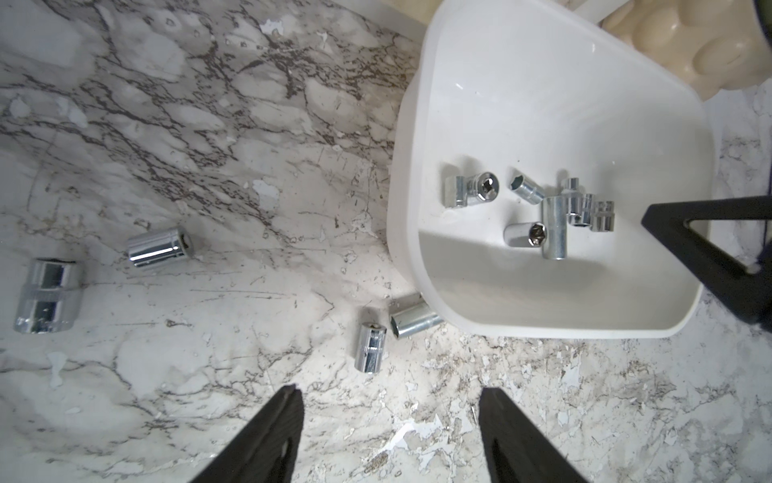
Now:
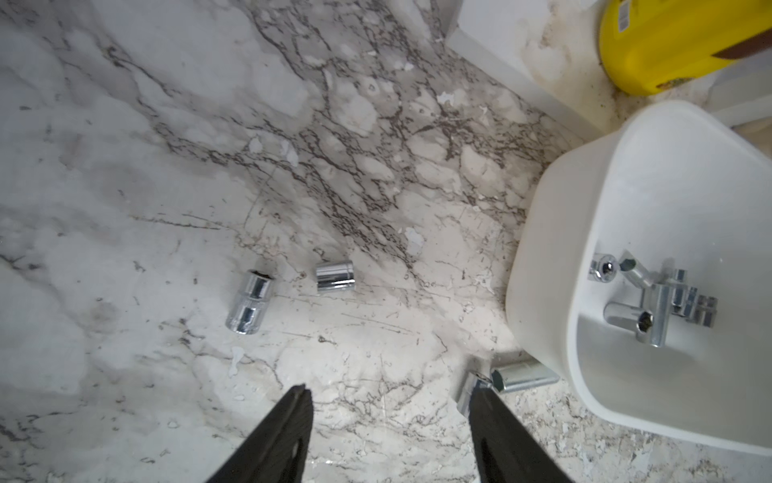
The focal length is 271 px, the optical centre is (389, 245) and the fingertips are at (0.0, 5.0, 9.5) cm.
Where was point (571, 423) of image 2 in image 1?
[491, 354]
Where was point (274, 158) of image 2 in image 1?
[50, 121]
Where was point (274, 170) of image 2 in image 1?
[55, 135]
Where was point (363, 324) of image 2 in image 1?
[222, 296]
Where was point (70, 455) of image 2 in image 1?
out of view
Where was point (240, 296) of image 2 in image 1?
[25, 289]
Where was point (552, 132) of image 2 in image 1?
[411, 53]
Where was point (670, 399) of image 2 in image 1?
[577, 306]
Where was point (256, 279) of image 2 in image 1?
[44, 265]
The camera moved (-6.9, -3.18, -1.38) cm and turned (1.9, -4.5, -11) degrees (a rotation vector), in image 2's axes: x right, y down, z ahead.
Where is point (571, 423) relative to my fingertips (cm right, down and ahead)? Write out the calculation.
Match in image 1: (491, 354)
Lens distortion: small
With the camera's turn undone = (491, 354) rotated by (-1.9, 4.5, 11) degrees = (493, 389)
Parallax in x = 493 - 571 = -78 px
Pixels from centre = 493 - 389 = 104 px
Depth = (focal length × move right - pixels from centre × move ahead) / parallax = (271 × (-6.9) - 104 × (-1.38)) / (-78) = (-1869.9 - (-143.52)) / (-78) = -1726.38 / (-78) = 22.1 cm
Right of the camera ≈ 14.9 cm
Down from the camera ≈ 13.5 cm
Offset = (right, down, depth) - fingertips = (14.9, 13.5, 22.1) - (0.0, 5.0, 9.5) = (14.9, 8.5, 12.6) cm
Between the fingers? no
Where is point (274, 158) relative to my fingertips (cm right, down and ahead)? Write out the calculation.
Match in image 1: (50, 121)
Lens distortion: small
With the camera's turn undone = (50, 121) rotated by (-1.9, 4.5, 11) degrees = (130, 87)
Parallax in x = 130 - 274 = -144 px
Pixels from centre = 130 - 389 = -259 px
Depth = (focal length × move right - pixels from centre × move ahead) / parallax = (271 × (-6.9) - (-259) × (-1.38)) / (-144) = (-1869.9 - 357.42) / (-144) = -2227.32 / (-144) = 15.5 cm
Right of the camera ≈ -6.6 cm
Down from the camera ≈ -4.7 cm
Offset = (right, down, depth) - fingertips = (-6.6, -4.7, 15.5) - (0.0, 5.0, 9.5) = (-6.6, -9.7, 6.0) cm
Between the fingers? no
